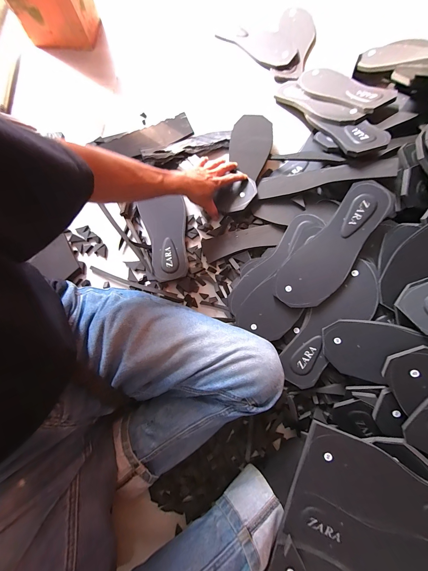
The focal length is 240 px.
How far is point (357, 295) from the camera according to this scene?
431mm

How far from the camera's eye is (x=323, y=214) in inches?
19.60

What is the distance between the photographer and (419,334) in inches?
14.10

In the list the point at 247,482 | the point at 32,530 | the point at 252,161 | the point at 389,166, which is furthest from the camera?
the point at 252,161

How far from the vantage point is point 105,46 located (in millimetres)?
700

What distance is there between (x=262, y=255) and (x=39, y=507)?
0.526 meters

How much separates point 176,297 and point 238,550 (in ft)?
1.340

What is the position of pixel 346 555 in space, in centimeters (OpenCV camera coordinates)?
(18.4, 37.4, 33.5)

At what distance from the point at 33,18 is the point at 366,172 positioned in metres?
0.913

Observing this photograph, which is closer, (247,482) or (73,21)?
(247,482)

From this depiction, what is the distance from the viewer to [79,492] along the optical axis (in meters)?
0.347

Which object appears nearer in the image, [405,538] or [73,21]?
[405,538]

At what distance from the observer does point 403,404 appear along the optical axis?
366mm

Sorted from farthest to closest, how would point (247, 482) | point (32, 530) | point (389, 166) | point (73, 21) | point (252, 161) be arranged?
point (73, 21) → point (252, 161) → point (389, 166) → point (247, 482) → point (32, 530)

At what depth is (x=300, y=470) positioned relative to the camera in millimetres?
353

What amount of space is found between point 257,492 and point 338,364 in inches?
9.54

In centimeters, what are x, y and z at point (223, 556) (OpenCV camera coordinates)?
(1.3, 37.0, 33.0)

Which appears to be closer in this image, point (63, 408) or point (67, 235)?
point (63, 408)

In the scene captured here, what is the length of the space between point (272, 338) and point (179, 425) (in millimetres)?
225

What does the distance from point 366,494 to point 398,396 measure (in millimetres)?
143

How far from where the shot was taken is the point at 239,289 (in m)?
0.504

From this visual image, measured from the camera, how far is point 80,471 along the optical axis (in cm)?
36.0

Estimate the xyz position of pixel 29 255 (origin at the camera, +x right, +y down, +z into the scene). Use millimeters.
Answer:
(-197, -32, 257)
